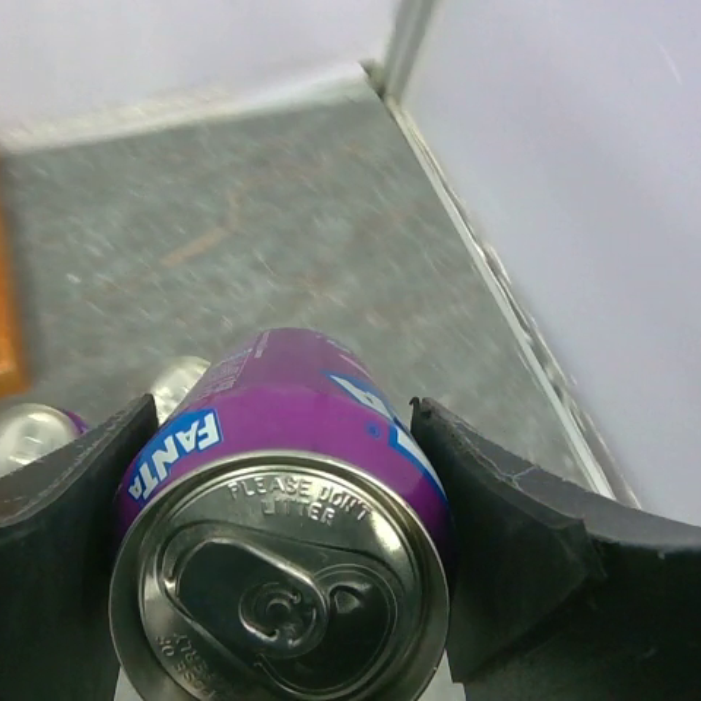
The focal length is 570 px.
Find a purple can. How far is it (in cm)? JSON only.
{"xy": [282, 511], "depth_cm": 8.5}
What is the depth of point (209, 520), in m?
0.086
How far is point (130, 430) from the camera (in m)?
0.119
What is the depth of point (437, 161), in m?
0.637
